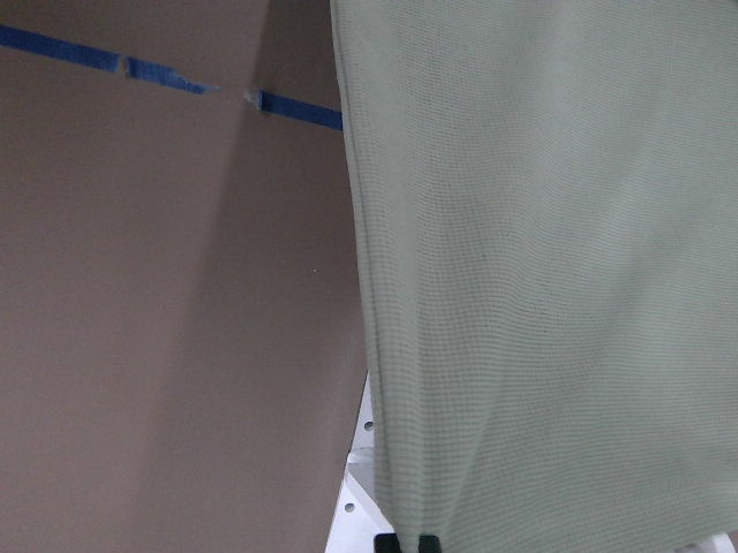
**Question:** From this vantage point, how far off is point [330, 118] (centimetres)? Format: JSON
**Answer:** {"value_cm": 30.5}

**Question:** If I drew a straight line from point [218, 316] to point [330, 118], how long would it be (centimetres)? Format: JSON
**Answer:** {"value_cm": 13.3}

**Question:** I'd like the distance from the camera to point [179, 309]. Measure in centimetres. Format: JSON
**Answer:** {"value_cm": 31.4}

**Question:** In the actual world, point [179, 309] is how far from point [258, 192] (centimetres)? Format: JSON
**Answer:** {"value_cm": 8.3}

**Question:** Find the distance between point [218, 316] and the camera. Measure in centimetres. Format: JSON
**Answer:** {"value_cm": 31.9}

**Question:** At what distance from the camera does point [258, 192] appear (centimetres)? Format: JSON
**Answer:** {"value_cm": 30.8}

